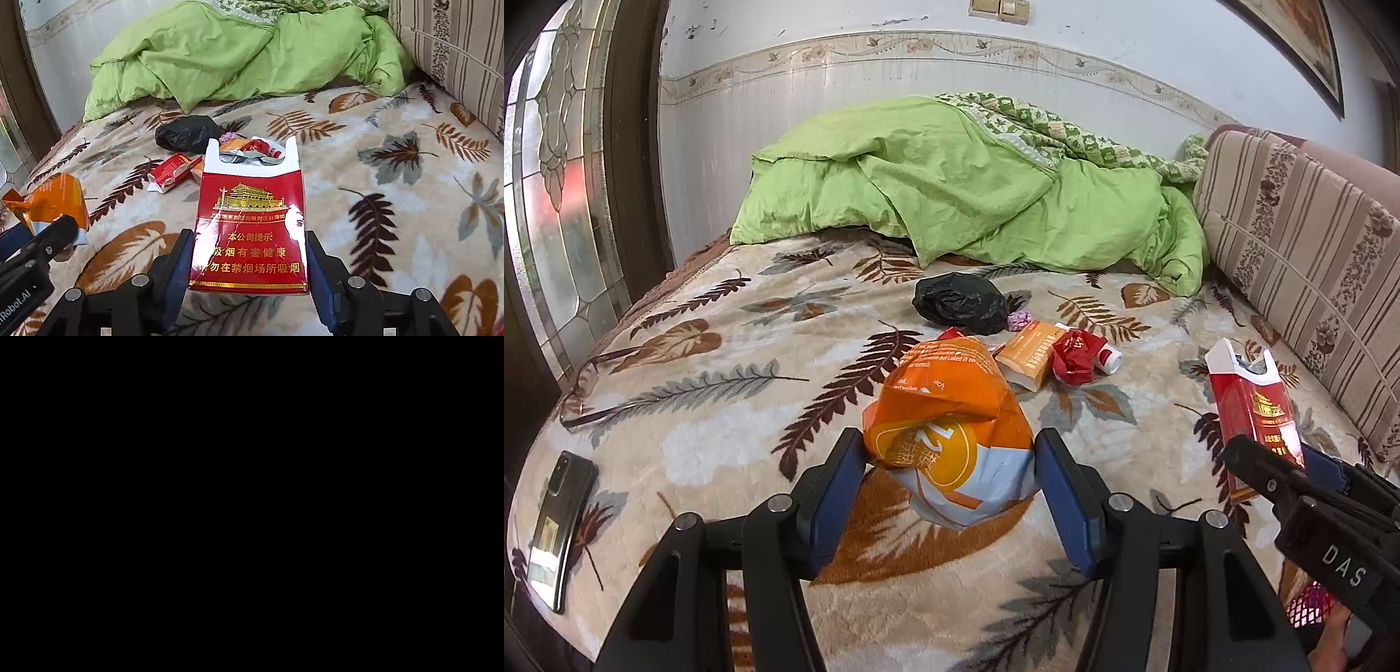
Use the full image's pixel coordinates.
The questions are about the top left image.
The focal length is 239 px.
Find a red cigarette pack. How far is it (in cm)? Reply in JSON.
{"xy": [251, 230], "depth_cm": 11.1}
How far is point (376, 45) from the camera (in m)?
0.58
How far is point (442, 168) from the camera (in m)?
0.29
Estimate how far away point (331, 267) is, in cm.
8.6
